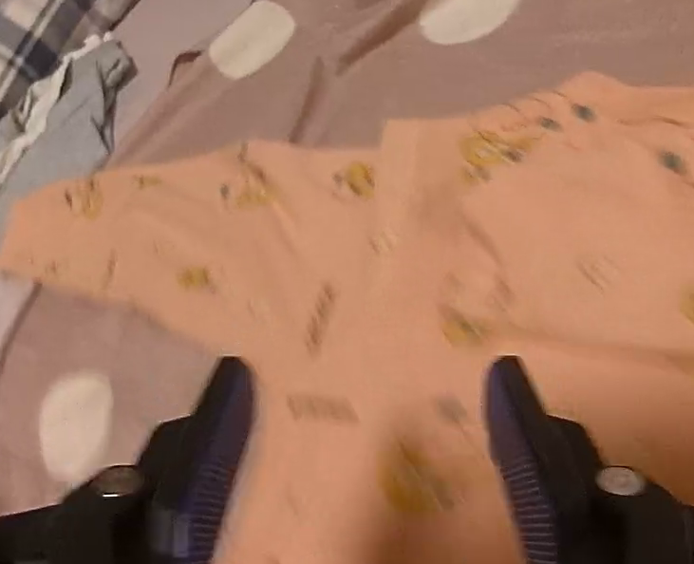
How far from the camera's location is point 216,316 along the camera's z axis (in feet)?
0.99

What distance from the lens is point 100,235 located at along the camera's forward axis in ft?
1.30

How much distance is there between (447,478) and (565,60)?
225 mm

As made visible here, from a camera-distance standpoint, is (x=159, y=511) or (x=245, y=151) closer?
(x=159, y=511)

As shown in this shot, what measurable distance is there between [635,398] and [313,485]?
0.417ft

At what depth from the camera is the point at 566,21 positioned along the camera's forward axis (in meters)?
0.30

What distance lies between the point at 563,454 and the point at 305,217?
0.24 m

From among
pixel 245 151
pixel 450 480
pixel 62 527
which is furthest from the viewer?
pixel 245 151

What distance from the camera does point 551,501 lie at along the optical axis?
0.250ft

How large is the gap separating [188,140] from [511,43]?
9.16 inches

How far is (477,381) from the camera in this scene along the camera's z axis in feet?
0.71

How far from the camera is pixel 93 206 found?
1.371ft

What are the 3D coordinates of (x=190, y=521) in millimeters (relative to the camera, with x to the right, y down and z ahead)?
(-23, 35, 79)

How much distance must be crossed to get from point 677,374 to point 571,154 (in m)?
0.12

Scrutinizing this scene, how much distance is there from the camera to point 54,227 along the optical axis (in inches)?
17.05

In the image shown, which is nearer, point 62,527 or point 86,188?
point 62,527

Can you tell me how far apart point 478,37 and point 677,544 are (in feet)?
1.06

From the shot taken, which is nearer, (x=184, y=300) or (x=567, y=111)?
(x=567, y=111)

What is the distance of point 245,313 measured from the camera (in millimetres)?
292

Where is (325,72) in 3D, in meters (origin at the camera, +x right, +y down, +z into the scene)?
(-0.015, -0.136, 0.364)

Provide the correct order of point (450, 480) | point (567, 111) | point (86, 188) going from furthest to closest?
point (86, 188)
point (567, 111)
point (450, 480)

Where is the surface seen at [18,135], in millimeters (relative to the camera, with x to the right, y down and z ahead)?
(-338, -141, 517)

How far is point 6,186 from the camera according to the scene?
496 millimetres
